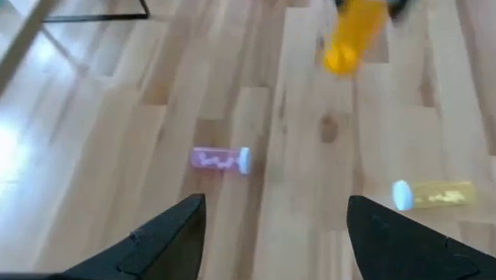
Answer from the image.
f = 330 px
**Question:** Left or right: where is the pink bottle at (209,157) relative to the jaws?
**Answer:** left

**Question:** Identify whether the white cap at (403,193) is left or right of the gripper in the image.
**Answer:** right

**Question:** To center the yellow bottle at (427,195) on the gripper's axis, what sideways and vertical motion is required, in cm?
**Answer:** right: 15.6cm; down: 8.8cm

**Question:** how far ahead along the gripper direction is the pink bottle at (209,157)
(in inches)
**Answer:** 9.4in

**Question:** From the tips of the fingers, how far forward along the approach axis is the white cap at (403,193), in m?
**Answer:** 0.175m

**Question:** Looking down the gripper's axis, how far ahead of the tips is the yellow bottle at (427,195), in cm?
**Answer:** 18.3cm

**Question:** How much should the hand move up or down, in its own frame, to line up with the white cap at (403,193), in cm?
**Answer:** down: 8.1cm

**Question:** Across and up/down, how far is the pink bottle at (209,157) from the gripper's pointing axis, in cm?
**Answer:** left: 5.9cm; down: 7.0cm

